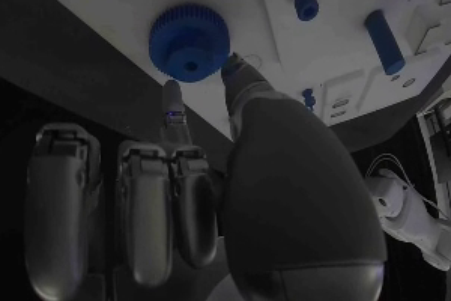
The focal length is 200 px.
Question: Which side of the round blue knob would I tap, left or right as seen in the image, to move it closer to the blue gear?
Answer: right

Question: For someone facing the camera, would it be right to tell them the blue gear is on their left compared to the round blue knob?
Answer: no

